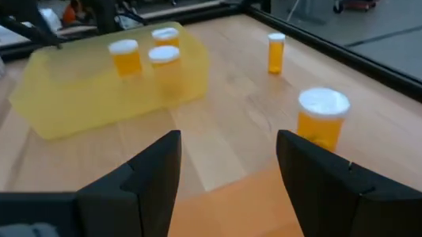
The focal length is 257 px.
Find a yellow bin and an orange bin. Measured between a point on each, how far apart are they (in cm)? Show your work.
Yellow bin: pixel (108, 82), depth ≈ 31.3 cm
Orange bin: pixel (266, 205), depth ≈ 22.8 cm
Difference across the image ≈ 20.7 cm
Depth difference = 31.3 - 22.8 = 8.5 cm
Distance = √(difference across the image² + depth difference²) = √(20.7² + 8.5²) = 22.4 cm
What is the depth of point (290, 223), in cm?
21.2
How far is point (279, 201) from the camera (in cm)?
23.0
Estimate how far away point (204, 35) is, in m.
0.606
